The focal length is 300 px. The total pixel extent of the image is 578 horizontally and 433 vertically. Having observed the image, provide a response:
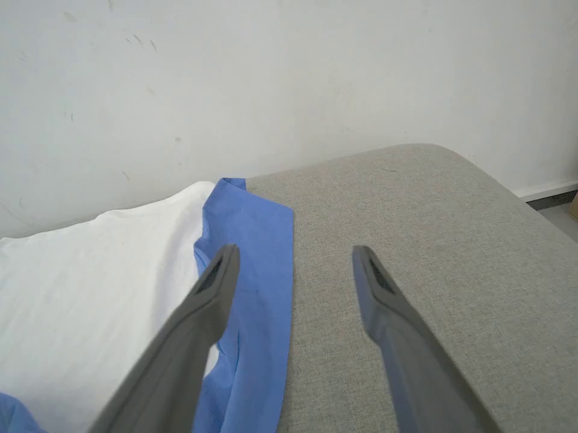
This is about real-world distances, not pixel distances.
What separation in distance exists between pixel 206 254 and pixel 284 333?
107 mm

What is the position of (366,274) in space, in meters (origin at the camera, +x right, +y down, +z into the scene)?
(0.025, 0.019, 0.096)

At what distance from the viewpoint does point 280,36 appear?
472 millimetres

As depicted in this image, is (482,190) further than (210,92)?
No

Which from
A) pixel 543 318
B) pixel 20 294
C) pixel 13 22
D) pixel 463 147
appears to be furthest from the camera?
pixel 463 147

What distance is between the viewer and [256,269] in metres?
0.292

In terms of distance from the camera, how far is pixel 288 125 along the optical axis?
567 mm

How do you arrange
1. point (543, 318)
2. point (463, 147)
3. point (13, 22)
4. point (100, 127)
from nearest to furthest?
point (543, 318)
point (13, 22)
point (100, 127)
point (463, 147)

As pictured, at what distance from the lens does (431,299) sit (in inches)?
9.81

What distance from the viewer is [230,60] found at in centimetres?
48.5

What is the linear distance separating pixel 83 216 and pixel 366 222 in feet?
1.975

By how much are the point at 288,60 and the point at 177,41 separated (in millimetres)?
176

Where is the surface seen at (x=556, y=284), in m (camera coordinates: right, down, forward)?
(0.230, 0.059, 0.242)

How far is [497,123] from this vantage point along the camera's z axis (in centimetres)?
61.9

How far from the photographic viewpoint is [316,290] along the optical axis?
274mm

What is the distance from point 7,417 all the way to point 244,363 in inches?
6.50

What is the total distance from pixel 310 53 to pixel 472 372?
1.604 feet

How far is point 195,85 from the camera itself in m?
0.502

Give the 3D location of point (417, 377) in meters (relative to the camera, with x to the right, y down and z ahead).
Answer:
(0.029, 0.036, 0.065)

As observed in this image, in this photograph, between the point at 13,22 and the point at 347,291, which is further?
the point at 13,22

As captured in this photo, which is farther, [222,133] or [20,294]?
[222,133]

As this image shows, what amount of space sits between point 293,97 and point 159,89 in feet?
0.745

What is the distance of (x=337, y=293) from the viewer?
267mm
